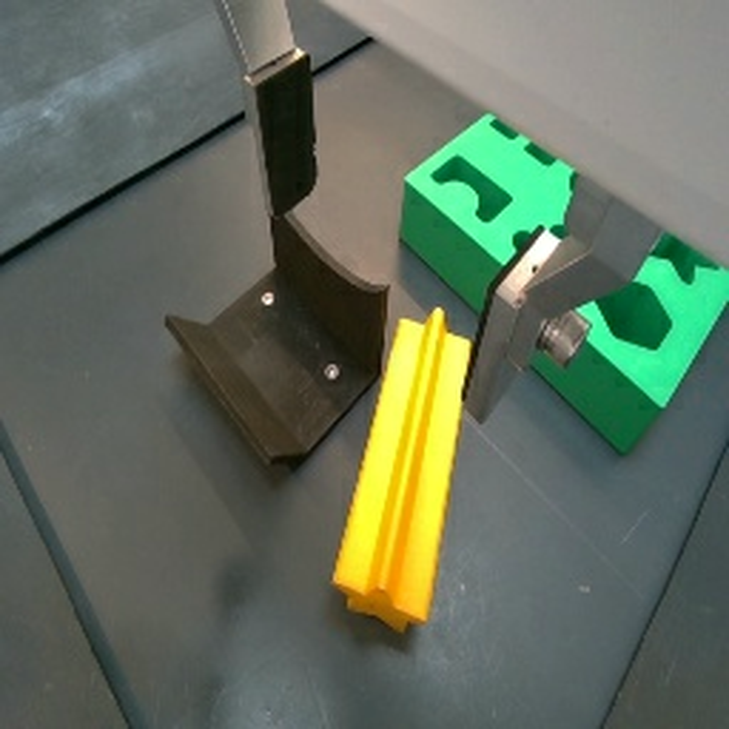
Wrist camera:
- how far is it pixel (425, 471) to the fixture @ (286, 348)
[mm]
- 134 millimeters.
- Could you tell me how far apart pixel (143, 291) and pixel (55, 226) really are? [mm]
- 113 millimeters.
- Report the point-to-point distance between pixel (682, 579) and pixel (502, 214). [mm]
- 223 millimeters.
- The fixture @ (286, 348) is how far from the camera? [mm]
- 343 millimeters.
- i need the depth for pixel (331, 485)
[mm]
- 302 millimeters.
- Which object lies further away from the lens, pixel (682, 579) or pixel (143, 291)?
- Pixel (143, 291).
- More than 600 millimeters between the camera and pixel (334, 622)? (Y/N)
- N.
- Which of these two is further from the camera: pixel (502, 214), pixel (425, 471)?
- Pixel (502, 214).
